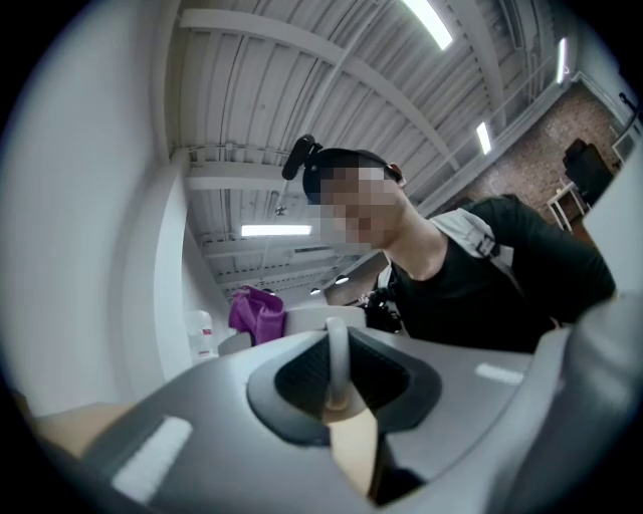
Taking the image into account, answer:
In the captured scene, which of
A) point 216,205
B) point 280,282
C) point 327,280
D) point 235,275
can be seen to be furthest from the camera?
point 327,280

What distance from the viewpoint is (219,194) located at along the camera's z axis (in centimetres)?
193.4

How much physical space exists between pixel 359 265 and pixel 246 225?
4.766 meters

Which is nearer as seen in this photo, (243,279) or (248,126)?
(248,126)

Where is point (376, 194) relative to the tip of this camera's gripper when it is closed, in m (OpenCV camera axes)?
(0.065, -0.149, 0.112)

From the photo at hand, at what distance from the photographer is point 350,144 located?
1.993 metres

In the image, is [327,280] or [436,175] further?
[327,280]

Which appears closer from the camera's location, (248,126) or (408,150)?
(248,126)

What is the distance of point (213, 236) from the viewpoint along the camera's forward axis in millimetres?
2649

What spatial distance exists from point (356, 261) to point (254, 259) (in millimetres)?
3796

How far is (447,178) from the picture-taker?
129.90 inches

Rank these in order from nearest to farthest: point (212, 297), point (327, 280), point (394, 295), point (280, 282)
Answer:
1. point (394, 295)
2. point (212, 297)
3. point (280, 282)
4. point (327, 280)

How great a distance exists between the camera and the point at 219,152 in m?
1.392

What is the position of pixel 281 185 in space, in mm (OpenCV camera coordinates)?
(-658, -960, 1905)

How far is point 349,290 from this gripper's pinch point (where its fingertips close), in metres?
5.971

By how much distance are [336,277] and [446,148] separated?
5.475m

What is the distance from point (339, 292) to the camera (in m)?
6.052

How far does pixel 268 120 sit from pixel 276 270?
4147mm

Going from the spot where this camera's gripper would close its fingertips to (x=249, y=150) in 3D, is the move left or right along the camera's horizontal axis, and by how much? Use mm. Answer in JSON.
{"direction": "left", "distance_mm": 1028}

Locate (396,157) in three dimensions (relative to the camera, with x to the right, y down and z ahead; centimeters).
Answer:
(128.1, -190.0, 247.9)

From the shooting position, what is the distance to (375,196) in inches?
8.76

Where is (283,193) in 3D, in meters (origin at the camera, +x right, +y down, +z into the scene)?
(-0.634, -0.854, 1.941)

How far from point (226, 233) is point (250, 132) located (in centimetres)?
209.8

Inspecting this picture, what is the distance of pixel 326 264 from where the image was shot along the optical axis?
556.0cm

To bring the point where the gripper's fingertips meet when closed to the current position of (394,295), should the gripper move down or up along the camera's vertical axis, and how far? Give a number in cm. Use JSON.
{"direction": "down", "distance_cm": 4.8}

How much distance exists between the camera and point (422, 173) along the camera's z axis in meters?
3.080

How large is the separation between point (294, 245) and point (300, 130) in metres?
2.728
